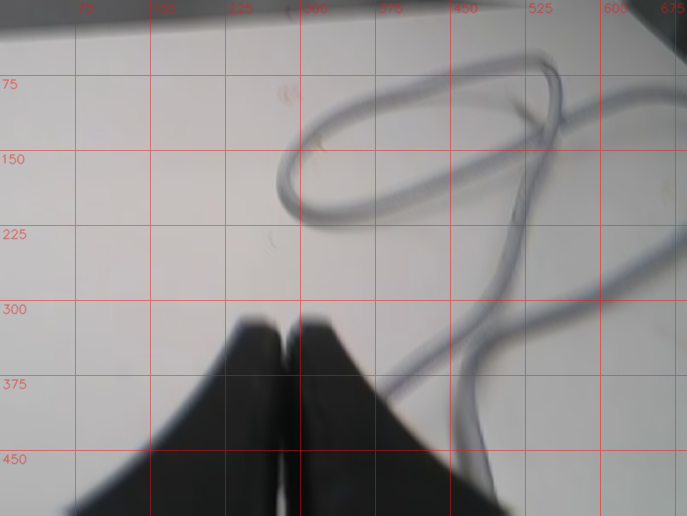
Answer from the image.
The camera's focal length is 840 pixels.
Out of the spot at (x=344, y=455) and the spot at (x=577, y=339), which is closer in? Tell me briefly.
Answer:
The spot at (x=344, y=455) sits closer.
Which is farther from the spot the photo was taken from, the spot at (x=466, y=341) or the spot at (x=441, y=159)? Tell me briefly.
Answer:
The more distant is the spot at (x=441, y=159).
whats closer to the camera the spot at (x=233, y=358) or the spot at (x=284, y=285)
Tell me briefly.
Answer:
Should be the spot at (x=233, y=358).
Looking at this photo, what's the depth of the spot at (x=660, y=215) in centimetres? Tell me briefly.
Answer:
Around 45.2 centimetres.
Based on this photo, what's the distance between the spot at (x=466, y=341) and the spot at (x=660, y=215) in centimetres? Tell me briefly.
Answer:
Around 14.6 centimetres, point to point.
